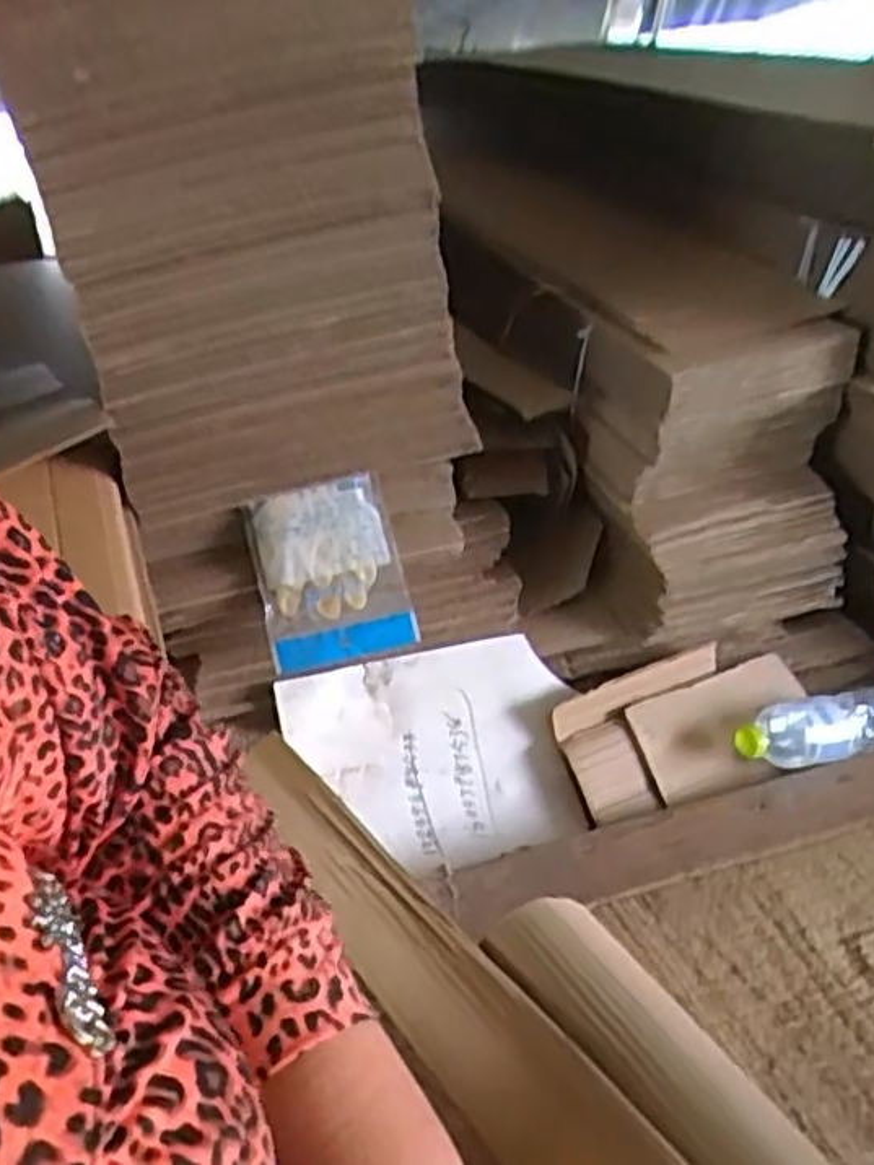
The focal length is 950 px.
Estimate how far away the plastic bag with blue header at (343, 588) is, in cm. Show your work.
Edge pixels: (306, 486), (351, 663)
Physical span ≈ 18.0 cm
Span in pixels = √((351 - 306)² + (663 - 486)²) = 183 px
Depth = focal length × physical span / span in pixels = 950 × 18.0 / 183 = 93.4 cm
